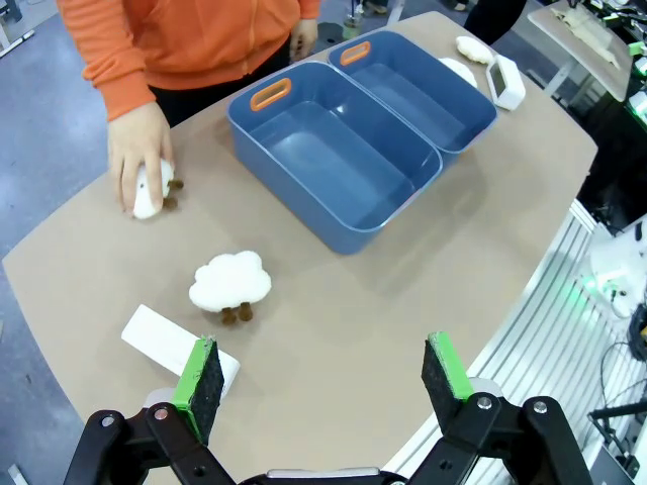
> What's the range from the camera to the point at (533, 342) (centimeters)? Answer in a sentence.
From the viewpoint of this photo, the point at (533, 342) is 67.1 centimeters away.
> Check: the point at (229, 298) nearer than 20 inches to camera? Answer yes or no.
yes
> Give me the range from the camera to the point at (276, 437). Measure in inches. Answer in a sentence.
From where the picture was taken, the point at (276, 437) is about 16.2 inches away.
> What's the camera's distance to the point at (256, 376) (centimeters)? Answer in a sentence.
The point at (256, 376) has a depth from the camera of 43.8 centimeters.
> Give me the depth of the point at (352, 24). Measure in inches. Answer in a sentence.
From the viewpoint of this photo, the point at (352, 24) is 51.8 inches away.
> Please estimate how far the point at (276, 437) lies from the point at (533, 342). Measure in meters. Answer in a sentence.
The real-world distance between the point at (276, 437) and the point at (533, 342) is approximately 0.566 meters.
